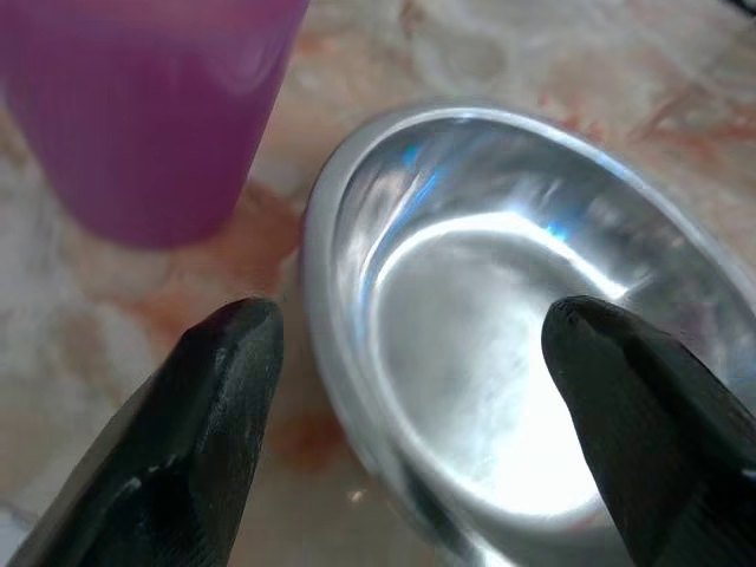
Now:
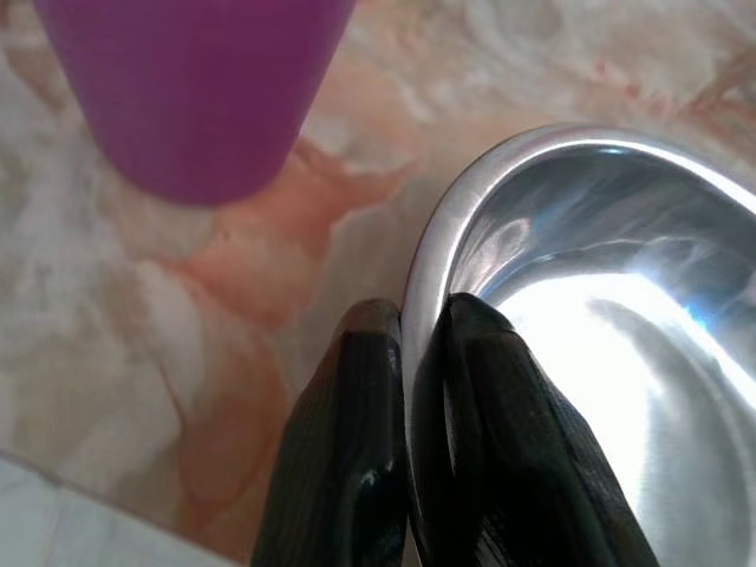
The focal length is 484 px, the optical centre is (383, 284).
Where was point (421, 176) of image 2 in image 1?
hidden
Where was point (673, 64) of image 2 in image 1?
[611, 97]
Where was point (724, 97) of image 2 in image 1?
[658, 126]
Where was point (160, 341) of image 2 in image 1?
[116, 376]
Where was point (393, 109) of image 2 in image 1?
hidden
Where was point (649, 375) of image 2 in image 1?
hidden
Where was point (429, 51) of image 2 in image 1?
[376, 94]
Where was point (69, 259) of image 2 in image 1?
[29, 303]
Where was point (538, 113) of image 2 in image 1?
hidden
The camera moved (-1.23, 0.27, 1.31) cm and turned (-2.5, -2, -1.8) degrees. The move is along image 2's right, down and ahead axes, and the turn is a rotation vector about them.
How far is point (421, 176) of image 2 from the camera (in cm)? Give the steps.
In image 1: hidden, so can't triangulate
Estimated depth: about 17.1 cm
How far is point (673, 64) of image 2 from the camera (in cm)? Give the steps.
In image 1: (611, 97)
Lens distortion: small
With the camera's turn undone = (611, 97) rotated by (2.5, 2, 1.8) degrees = (643, 77)
Parallax in x = 643 - 673 = -30 px
Pixels from centre = 643 - 383 = 260 px
Depth = (focal length * move right - pixels from centre * move ahead) / parallax = (484 * (-1.23) - 260 * 1.31) / (-30) = (-595.32 - 340.6) / (-30) = -935.92 / (-30) = 31.2 cm
